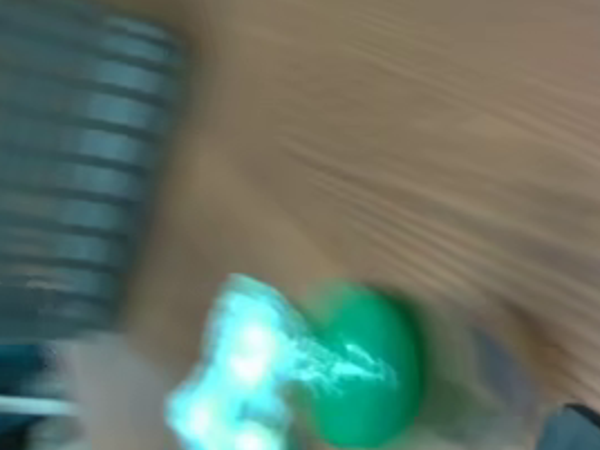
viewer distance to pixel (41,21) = 61 centimeters
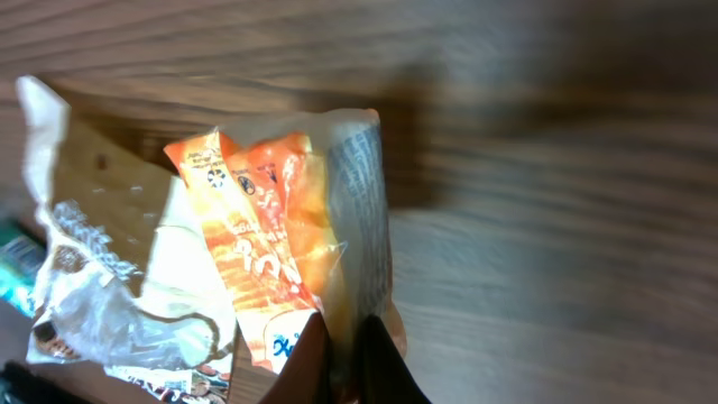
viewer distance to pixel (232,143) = 8 centimeters
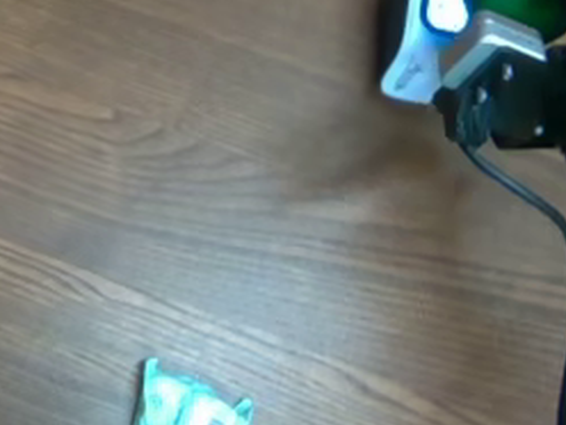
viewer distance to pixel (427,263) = 60 centimeters
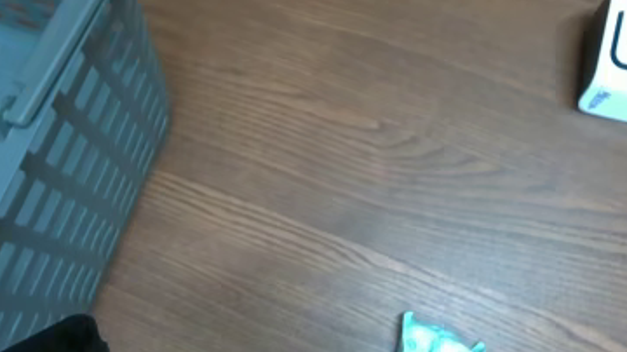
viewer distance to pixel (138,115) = 45 centimeters
